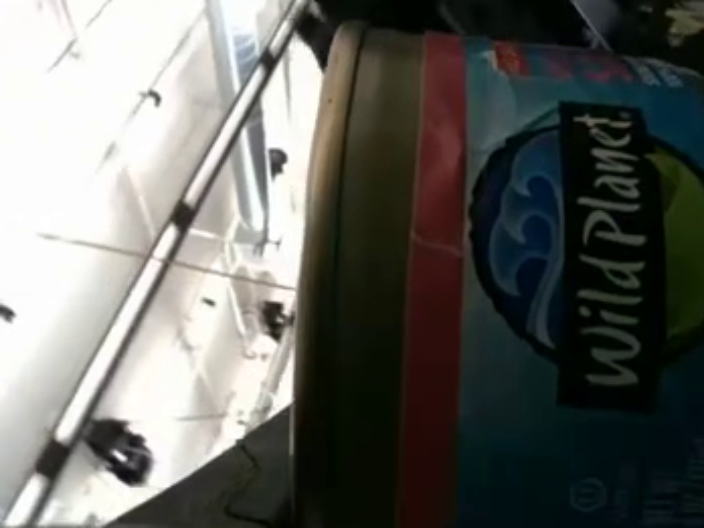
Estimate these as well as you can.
Tell me the distance between the camera and point (698, 191). [centimetres]
about 6.5 cm
From the camera's point of view, which is nearer: point (104, 391) or point (160, 83)?
point (104, 391)
depth from camera for point (551, 502)
[centimetres]
about 6.0 cm
How far is point (551, 502) away from point (427, 197)? [centimetres]
about 3.2 cm
Taking depth into account, what's the distance between point (104, 391) and point (348, 102)? [centimetres]
about 302.0 cm
